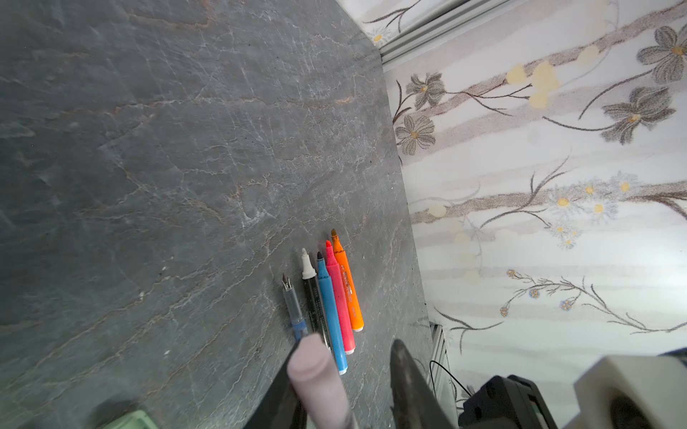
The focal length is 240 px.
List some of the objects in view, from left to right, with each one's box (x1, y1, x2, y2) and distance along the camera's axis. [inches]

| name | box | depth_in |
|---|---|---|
| clear pen | [282, 274, 309, 341] | 8.1 |
| black marker | [302, 248, 331, 350] | 8.9 |
| blue marker | [317, 252, 347, 375] | 9.4 |
| pink marker | [326, 240, 356, 355] | 10.1 |
| orange marker | [331, 229, 364, 332] | 11.1 |

